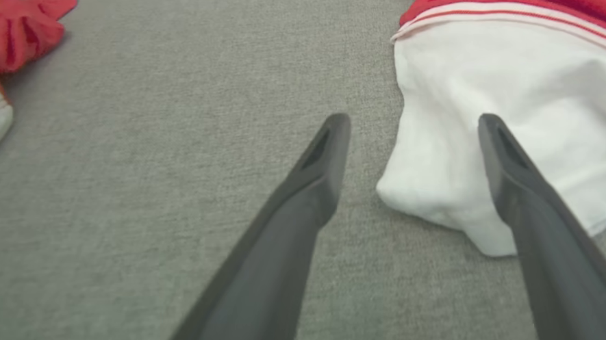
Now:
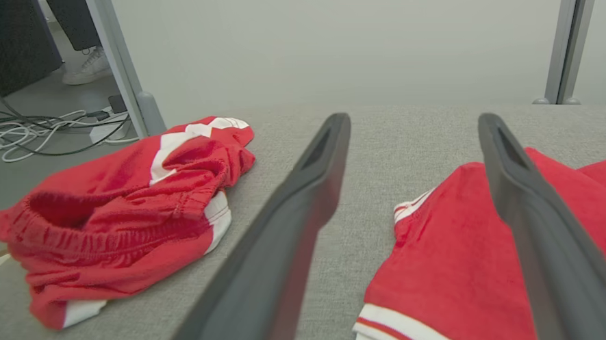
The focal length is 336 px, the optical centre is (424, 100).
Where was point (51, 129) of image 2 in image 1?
out of view
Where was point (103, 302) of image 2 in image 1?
out of view
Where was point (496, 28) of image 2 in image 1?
out of view
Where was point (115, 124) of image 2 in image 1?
out of view
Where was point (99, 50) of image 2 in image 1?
out of view
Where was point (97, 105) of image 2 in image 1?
out of view
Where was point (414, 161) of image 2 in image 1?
[309, 3]
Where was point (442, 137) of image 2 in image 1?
out of view
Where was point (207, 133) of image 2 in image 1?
out of view
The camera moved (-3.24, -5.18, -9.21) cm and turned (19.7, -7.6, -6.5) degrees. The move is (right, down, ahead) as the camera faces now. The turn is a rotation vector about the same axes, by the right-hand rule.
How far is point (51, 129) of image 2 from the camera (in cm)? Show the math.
In image 1: out of view, so can't triangulate
Depth by eye: about 103.4 cm
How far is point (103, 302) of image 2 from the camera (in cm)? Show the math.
In image 1: out of view, so can't triangulate
Depth by eye: about 19.9 cm
